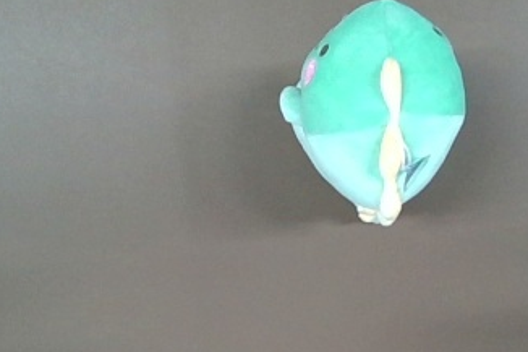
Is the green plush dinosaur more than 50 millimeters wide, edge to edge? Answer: Yes
